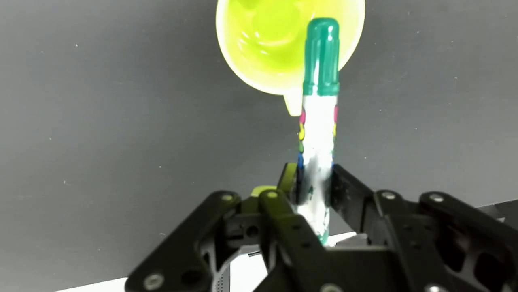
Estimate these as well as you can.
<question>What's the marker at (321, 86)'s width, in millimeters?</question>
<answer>18 millimeters</answer>
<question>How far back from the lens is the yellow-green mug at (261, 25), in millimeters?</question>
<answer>253 millimeters</answer>
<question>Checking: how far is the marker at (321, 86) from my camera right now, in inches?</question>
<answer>5.7 inches</answer>
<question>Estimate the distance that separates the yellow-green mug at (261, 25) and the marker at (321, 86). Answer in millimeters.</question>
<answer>134 millimeters</answer>
